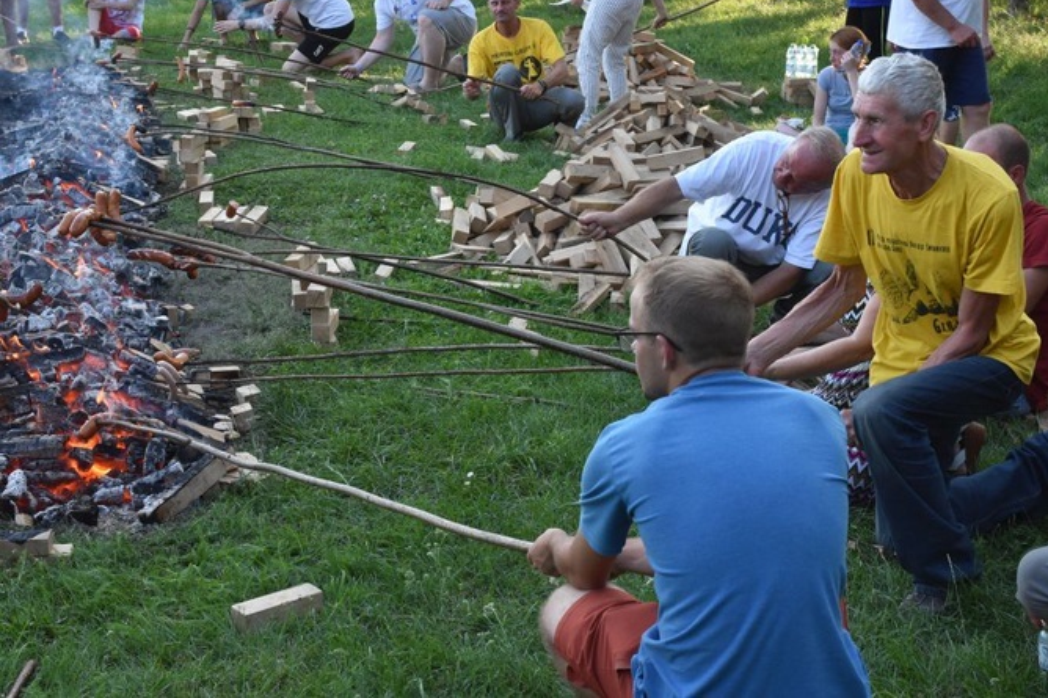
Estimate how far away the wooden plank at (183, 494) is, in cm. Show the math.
Edges: (144, 524), (220, 460)
Physical size: about 36.8 cm
Apparent size = sqrt((220 - 144)^2 + (524 - 460)^2) = 99 px
Focal length: about 1340 px
Distance from the camera = focal length * physical size / apparent size = 1340 * 36.8 / 99 = 498.1 cm
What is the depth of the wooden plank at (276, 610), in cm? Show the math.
Edges: (231, 621), (323, 594)
Physical size: about 30.1 cm
Apparent size = sqrt((323 - 231)^2 + (621 - 594)^2) = 96 px
Distance from the camera = focal length * physical size / apparent size = 1340 * 30.1 / 96 = 420.1 cm
